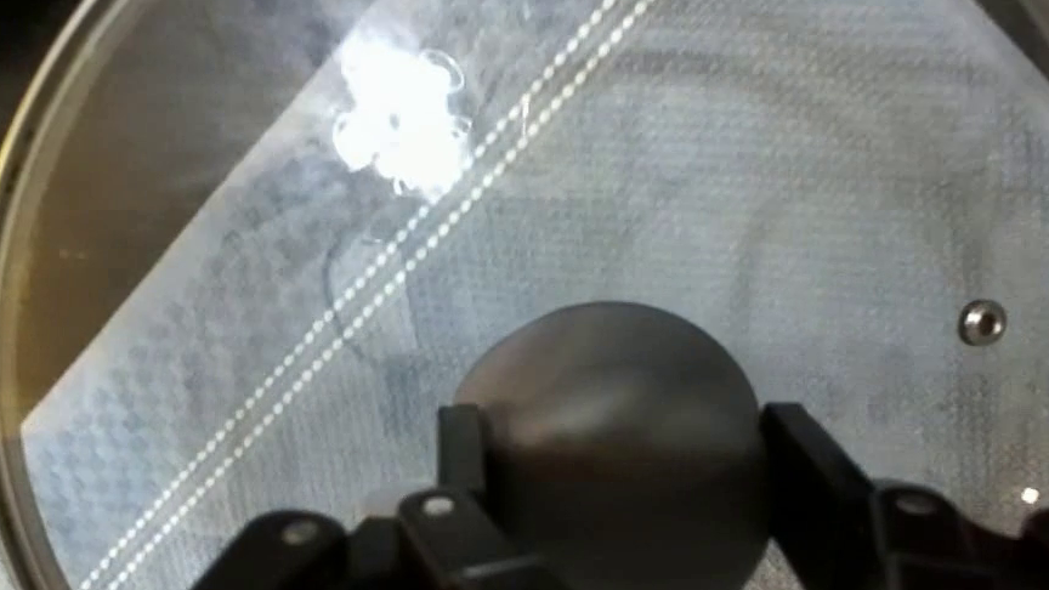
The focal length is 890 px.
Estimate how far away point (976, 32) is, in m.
0.283
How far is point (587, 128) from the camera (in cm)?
29.5
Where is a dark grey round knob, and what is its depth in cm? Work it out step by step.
Position in the image: (611, 391)
Edges: (510, 335), (749, 574)
Size in the image = √((749 − 510)² + (574 − 335)²) = 338 px
Actual size ≈ 6.0 cm
Distance = focal length × actual size / size in the image = 890 × 6.0 / 338 = 15.8 cm
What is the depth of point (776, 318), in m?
0.305
